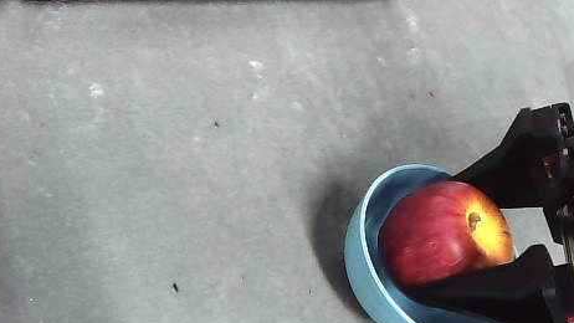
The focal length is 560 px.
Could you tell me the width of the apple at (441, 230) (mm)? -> 76 millimeters.
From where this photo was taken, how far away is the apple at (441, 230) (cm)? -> 33.1 centimeters.
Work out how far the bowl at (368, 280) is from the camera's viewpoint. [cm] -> 33.6 centimeters.
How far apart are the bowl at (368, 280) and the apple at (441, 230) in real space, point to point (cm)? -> 5.2 centimeters.
